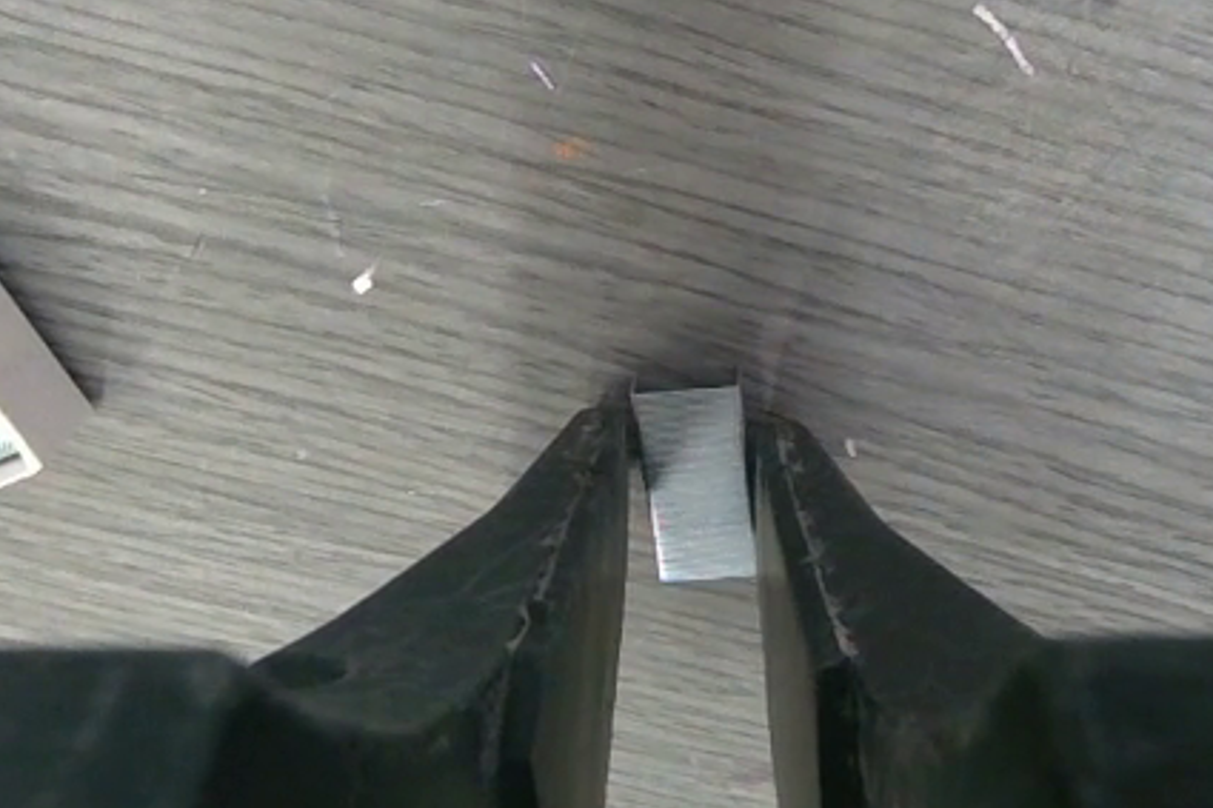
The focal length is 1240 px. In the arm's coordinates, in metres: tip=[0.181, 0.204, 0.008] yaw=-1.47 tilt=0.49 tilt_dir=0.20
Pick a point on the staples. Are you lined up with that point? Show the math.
Staples: pixel (689, 509)
Going straight down, the gripper lands at: (688, 450)
Gap right in the image ~ 0.000 m
Gap up in the image ~ -0.008 m
Image right, in the arm's axes = (cos(yaw), sin(yaw)) = (cos(-1.47), sin(-1.47)) = (0.101, -0.995)
Image up, in the arm's axes = (-sin(yaw), cos(yaw)) = (0.995, 0.101)
Move = gap right * image right + gap up * image up = 0.000 * (0.101, -0.995) + (-0.008) * (0.995, 0.101) = (-0.008, -0.001) m
Goal = tip + move = (0.181, 0.204) + (-0.008, -0.001) = (0.173, 0.203) m
Length of the move = sqrt((-0.008)**2 + (-0.001)**2) = 0.008 m
Lined up (within 0.02 m)? 0.008 < 0.02, so yes
